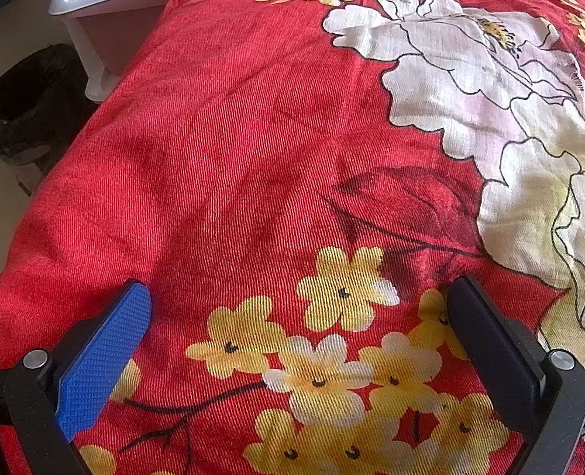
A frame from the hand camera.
The estimated depth of the surface at (556,114) from the camera is 12 centimeters.
Taking depth into account, the surface at (222,359) and the surface at (556,114) are 16 centimeters apart.
From the look of it, the surface at (222,359) is 9 centimeters from the camera.
The image puts the surface at (303,334) at a depth of 9 centimeters.
